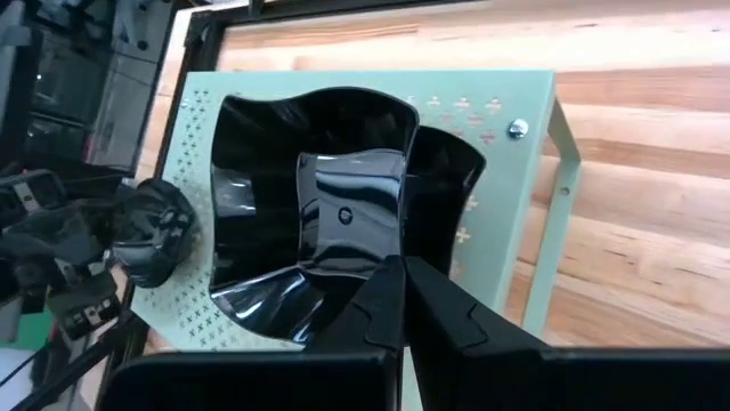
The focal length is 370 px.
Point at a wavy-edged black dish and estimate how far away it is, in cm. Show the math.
Position in the image: (343, 182)
Opposite edges: (215, 214), (457, 216)
Apparent size = √((457 − 215)² + (216 − 214)²) = 242 px
Real size ≈ 9.9 cm
Distance = focal length × real size / apparent size = 370 × 9.9 / 242 = 15.1 cm
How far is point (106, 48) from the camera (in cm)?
298.0
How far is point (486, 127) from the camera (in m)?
0.177
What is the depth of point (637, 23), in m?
0.278
